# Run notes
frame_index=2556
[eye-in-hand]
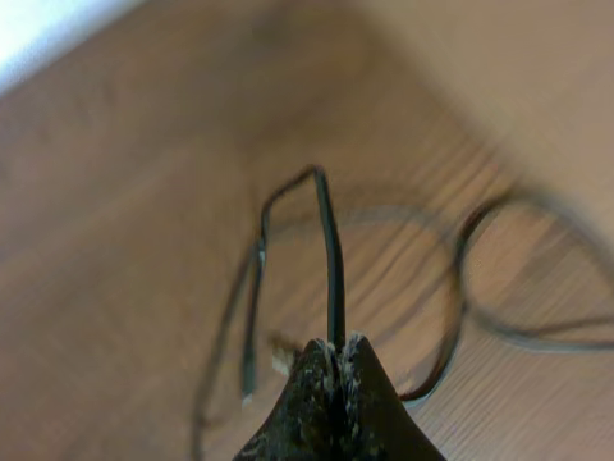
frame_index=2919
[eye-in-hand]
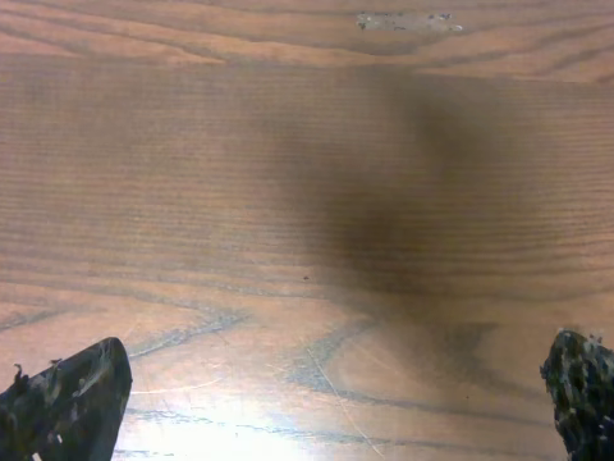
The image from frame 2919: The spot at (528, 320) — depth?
Around 10.2 in.
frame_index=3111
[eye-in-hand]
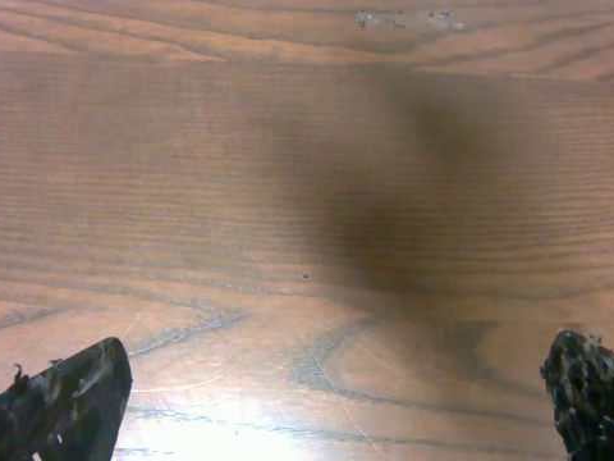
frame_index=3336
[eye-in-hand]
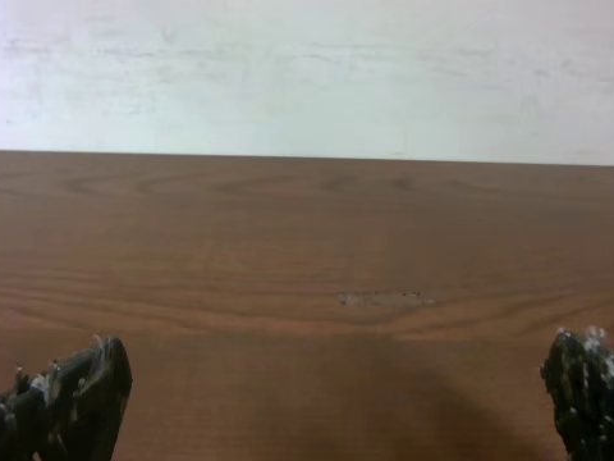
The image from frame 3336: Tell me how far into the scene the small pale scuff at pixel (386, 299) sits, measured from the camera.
I'd estimate 14.0 in.
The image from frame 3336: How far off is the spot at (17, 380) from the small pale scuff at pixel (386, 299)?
10.9 in or so.
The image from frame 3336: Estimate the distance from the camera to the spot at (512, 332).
Approximately 12.6 in.
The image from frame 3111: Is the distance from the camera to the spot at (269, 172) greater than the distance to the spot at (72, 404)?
yep
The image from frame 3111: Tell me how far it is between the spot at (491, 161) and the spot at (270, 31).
It comes to 7.4 in.
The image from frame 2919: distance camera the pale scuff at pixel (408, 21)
Estimated at 12.3 in.
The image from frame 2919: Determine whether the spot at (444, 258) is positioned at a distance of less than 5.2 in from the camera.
nope
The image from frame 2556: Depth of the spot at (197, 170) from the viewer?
It's 11.2 in away.
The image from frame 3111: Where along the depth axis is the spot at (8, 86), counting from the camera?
It's roughly 11.8 in from the lens.
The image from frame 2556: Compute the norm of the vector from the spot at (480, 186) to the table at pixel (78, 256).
That's roughly 10.7 in.
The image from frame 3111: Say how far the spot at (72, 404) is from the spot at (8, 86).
12.1 in or so.
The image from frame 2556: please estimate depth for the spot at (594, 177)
Looks like 11.3 in.
